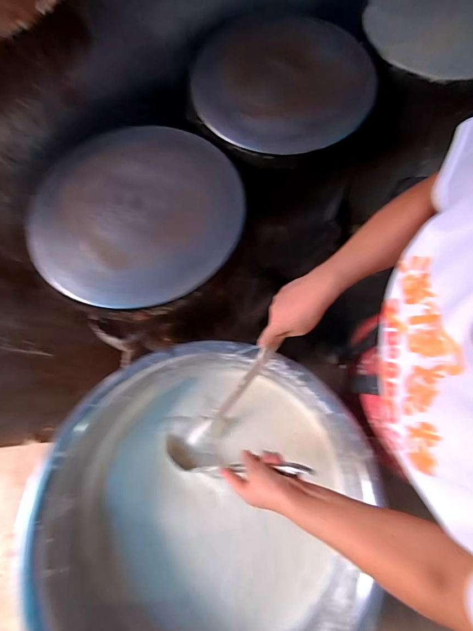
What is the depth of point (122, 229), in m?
0.56
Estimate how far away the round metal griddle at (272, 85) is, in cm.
65.8
